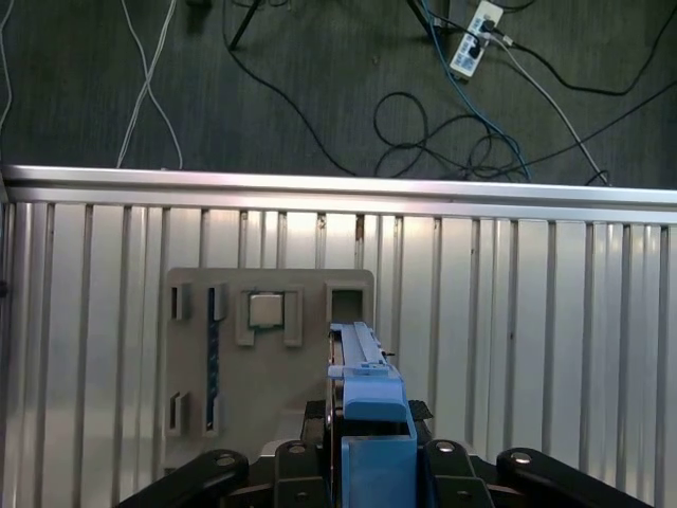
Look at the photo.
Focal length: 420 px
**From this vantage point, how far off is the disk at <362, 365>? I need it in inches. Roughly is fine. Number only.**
6

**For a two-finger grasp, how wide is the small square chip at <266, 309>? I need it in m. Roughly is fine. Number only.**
0.03

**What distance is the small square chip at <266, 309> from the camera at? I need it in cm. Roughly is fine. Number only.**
41

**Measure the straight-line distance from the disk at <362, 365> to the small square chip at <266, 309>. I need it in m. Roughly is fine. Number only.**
0.27

